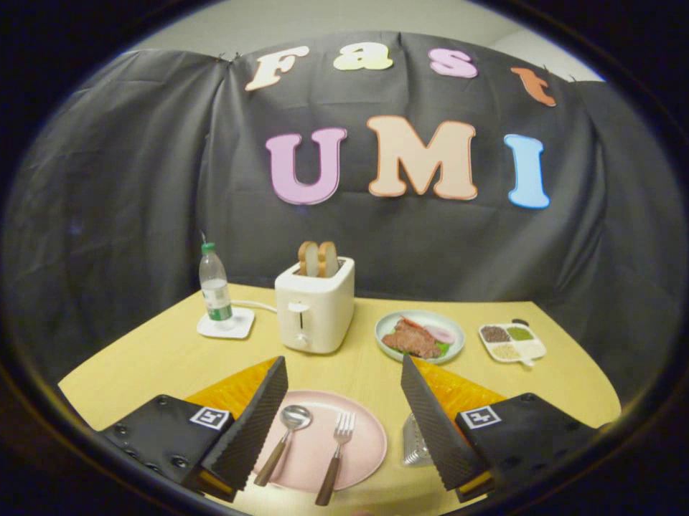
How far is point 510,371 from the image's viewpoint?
1.032 feet

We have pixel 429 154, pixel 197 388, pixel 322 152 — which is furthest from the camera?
pixel 322 152

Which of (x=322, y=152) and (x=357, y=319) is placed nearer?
(x=357, y=319)

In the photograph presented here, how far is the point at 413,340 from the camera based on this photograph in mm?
410

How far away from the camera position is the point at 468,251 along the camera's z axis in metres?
0.645

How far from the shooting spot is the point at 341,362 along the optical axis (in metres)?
0.406

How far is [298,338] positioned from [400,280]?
1.355 feet

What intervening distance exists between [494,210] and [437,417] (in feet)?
2.337

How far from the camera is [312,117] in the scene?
64.9cm

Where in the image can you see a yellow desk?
(159,352)

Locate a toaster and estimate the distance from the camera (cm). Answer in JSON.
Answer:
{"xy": [314, 307], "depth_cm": 40.4}

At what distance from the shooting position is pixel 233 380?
0.098 meters

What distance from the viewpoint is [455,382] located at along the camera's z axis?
94mm

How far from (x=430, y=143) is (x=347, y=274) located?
20.25 inches

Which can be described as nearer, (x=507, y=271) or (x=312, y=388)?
(x=312, y=388)

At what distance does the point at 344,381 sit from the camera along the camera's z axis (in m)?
0.354

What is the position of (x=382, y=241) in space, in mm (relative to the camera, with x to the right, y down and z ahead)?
(116, -59, 705)

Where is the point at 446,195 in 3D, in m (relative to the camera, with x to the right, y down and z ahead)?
(0.299, -0.215, 0.625)

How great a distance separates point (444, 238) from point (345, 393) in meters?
0.550
